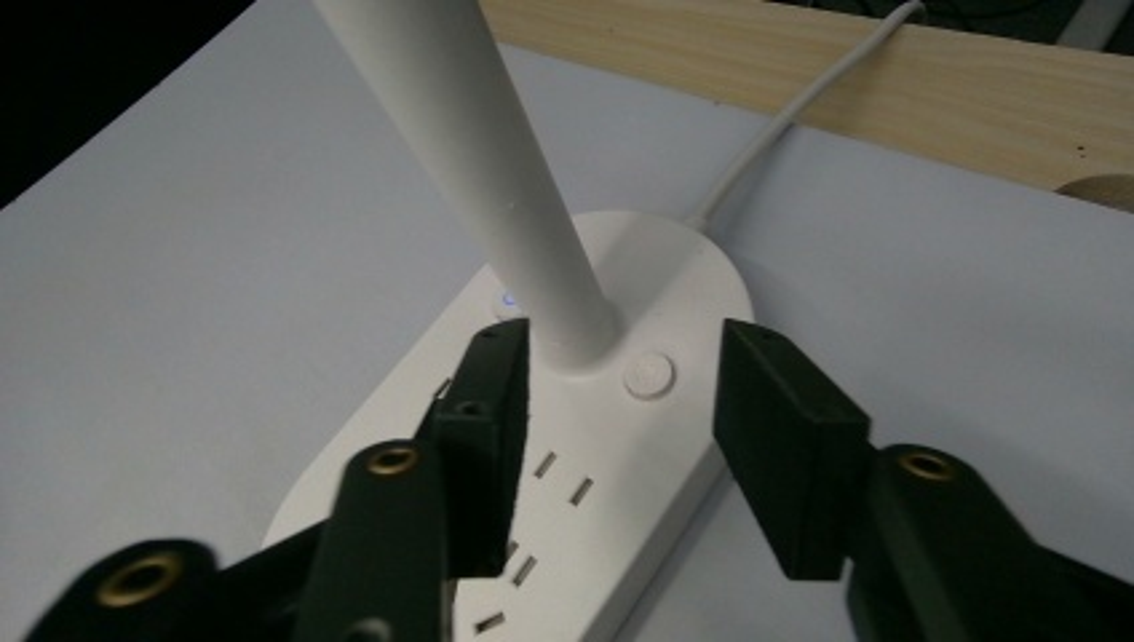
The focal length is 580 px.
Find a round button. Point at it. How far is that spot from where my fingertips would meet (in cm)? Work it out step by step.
Where the fingertips would meet: at (612, 354), depth ~ 11.2 cm
Round button: at (648, 373), depth ~ 16.0 cm
Forward = object depth - fingertip depth = 16.0 - 11.2 = 4.8 cm
Right of the fingertips ~ 1.4 cm
Down from the fingertips ~ 0.8 cm
Straight-line distance = sqrt(forward**2 + right**2 + down**2) = sqrt(4.8**2 + 1.4**2 + 0.8**2) = 5.1 cm
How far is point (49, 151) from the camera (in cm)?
47.2
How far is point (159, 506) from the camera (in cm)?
22.9
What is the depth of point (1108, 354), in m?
0.157
